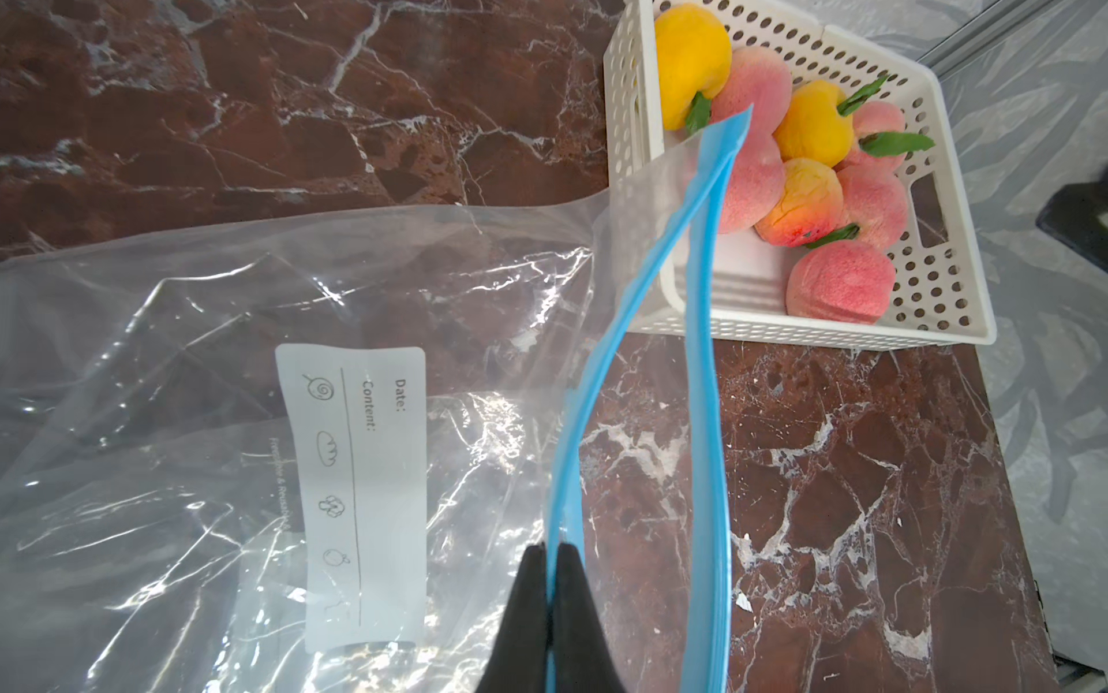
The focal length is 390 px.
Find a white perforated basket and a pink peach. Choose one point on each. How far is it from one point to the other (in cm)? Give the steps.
White perforated basket: at (940, 311), depth ≈ 36.5 cm
Pink peach: at (759, 82), depth ≈ 31.8 cm
Difference in the image plane ≈ 26.1 cm
Depth difference = 36.5 − 31.8 = 4.7 cm
Straight-line distance = √(difference in the image plane² + depth difference²) = √(26.1² + 4.7²) = 26.5 cm
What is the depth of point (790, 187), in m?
0.33
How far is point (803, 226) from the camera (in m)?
0.33
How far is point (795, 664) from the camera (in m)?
0.30
